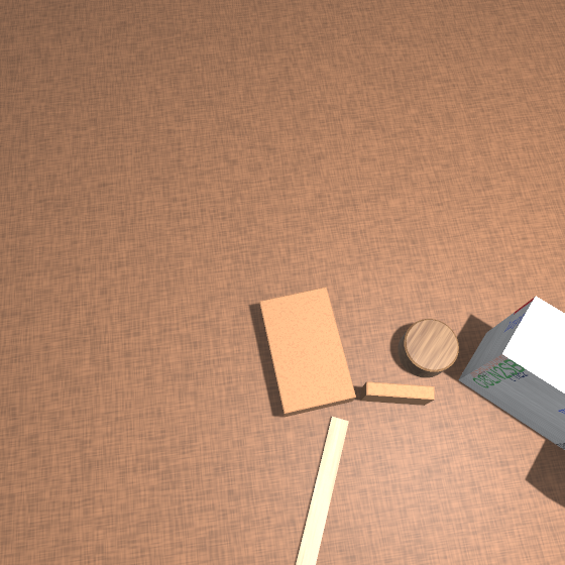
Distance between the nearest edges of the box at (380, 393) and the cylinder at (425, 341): 1.2 cm
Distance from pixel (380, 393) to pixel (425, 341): 5.6 cm
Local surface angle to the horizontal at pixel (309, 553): 0 degrees
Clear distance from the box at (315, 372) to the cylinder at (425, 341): 4.6 cm
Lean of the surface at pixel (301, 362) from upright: 90 degrees
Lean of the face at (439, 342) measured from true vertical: 90 degrees
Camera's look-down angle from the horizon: 69 degrees
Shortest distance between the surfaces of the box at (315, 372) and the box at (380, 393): 0.7 cm
